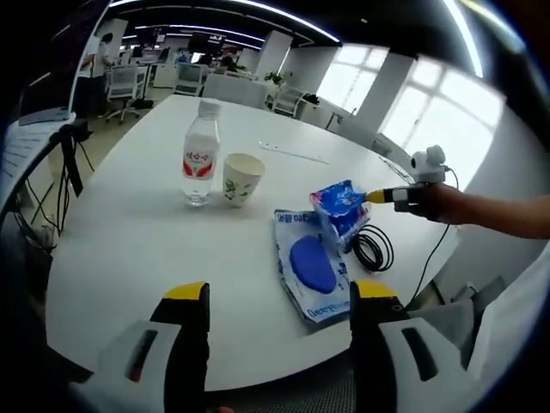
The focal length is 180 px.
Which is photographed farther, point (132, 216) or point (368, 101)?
point (368, 101)

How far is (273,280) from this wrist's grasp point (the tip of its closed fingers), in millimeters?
136

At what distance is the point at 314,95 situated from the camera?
316.6 cm

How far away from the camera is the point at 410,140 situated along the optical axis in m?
2.109

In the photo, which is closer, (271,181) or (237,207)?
(237,207)

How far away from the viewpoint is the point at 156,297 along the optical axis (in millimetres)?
161

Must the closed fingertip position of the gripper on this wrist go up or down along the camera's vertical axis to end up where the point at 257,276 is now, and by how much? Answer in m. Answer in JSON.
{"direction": "down", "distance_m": 0.050}

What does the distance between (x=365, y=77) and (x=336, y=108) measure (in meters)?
1.006

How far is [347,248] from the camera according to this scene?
0.352 m

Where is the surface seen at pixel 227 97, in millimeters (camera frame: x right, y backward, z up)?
(-351, -1009, 711)

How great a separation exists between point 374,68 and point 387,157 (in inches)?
77.74

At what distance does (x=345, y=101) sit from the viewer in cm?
327.2

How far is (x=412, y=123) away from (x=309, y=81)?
3354 millimetres

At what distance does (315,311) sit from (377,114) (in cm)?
328.5

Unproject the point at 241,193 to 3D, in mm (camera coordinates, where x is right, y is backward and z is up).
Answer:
(-66, -306, 21)

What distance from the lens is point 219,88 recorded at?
953mm

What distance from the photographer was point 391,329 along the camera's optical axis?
0.054 m

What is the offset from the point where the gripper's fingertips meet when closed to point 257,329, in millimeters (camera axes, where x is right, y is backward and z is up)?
(-26, -59, -102)

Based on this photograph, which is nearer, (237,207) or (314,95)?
(237,207)

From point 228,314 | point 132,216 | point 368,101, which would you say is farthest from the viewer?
point 368,101

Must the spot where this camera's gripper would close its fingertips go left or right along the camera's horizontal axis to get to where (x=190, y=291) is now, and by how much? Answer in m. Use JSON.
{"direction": "left", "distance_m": 0.051}

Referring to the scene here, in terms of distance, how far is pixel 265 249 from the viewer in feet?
0.930

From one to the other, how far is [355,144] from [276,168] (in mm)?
1111

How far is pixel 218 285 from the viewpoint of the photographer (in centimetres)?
21.1

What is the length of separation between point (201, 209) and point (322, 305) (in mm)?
246

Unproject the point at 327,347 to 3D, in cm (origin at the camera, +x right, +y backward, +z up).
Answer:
(6.5, -18.9, -19.6)

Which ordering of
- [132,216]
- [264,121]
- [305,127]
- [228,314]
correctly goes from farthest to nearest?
[305,127] → [264,121] → [132,216] → [228,314]
